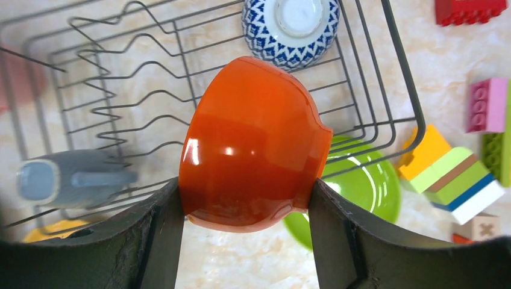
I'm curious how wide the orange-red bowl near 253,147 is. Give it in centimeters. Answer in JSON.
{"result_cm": 7.0}
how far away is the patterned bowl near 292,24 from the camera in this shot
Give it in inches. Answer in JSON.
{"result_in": 10.4}
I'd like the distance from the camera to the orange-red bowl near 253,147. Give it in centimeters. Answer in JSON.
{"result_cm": 11.3}
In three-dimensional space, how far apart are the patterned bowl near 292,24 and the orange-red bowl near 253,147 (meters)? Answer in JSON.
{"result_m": 0.201}
